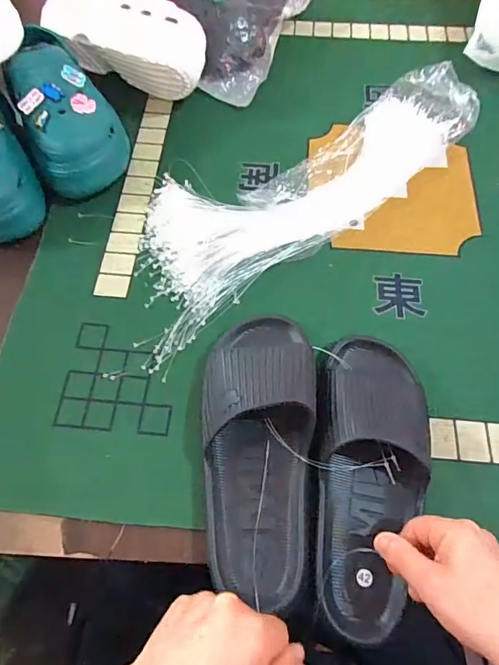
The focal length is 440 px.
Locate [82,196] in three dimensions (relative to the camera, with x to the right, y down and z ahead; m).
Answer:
(-0.210, -0.170, 0.546)

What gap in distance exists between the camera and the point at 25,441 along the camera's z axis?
429mm

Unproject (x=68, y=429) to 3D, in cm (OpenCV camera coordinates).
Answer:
(-18.0, 9.7, 43.5)

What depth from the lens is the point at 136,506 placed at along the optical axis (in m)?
0.405

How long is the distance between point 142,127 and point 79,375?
1.215ft

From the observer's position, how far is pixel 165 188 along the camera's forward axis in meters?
0.539

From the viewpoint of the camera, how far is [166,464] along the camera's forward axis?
41.9 centimetres

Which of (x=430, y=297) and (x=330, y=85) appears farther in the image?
(x=330, y=85)

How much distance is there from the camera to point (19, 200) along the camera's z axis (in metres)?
0.502

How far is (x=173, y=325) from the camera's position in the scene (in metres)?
0.477

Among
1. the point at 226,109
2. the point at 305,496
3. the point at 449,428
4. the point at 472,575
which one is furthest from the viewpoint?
the point at 226,109

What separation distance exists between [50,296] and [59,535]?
253 millimetres

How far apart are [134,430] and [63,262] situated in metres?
0.226

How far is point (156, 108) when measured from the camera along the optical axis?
2.079 feet

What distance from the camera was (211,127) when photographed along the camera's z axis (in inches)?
23.82

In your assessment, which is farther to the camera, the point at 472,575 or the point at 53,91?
the point at 53,91

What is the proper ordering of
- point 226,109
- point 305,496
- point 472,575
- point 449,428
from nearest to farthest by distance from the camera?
point 472,575, point 305,496, point 449,428, point 226,109

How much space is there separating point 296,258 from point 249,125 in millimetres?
244

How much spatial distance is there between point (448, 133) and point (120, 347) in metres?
0.509

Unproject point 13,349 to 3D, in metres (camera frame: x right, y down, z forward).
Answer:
(-0.255, 0.018, 0.471)

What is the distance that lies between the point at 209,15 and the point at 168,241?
35.5cm

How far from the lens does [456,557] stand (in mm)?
304
